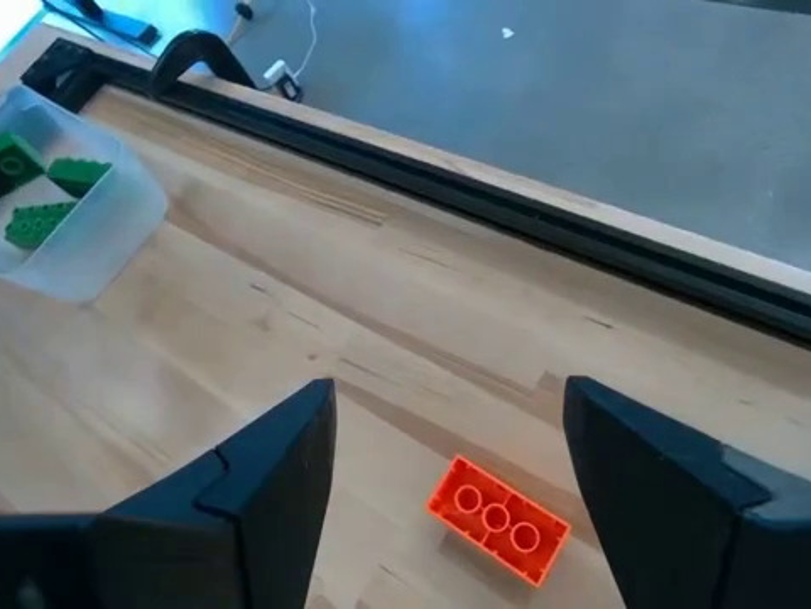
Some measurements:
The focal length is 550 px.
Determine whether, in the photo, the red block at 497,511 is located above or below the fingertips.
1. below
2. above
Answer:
1
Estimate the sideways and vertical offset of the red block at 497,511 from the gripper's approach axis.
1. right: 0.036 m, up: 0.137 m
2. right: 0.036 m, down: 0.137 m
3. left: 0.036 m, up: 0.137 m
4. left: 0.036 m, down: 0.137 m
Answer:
2
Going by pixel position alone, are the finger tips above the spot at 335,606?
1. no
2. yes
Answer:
2
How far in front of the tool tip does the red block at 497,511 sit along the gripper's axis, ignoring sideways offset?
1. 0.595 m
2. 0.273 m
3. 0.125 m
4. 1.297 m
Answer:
3
